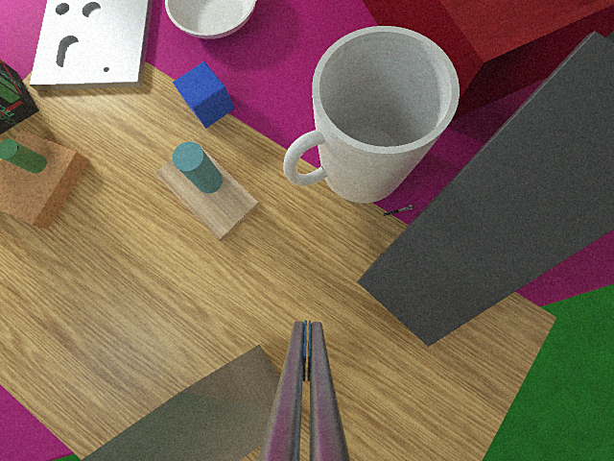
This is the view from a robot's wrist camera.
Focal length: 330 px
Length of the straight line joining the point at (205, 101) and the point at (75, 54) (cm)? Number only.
18.2
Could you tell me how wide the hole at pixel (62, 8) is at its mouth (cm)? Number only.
1.7
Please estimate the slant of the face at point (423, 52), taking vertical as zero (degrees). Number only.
1
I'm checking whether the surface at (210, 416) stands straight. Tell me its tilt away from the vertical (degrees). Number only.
22
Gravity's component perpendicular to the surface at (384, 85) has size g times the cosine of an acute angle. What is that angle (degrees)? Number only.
87
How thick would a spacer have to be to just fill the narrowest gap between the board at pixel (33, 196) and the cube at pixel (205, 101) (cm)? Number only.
11.1
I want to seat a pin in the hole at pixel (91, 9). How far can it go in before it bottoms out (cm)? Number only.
0.5
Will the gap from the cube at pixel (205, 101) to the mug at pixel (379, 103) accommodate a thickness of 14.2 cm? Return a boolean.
False
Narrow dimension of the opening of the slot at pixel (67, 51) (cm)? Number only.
2.2
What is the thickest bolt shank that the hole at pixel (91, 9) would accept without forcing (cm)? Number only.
2.1
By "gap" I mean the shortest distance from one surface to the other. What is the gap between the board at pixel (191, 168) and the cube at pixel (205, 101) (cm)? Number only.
1.8
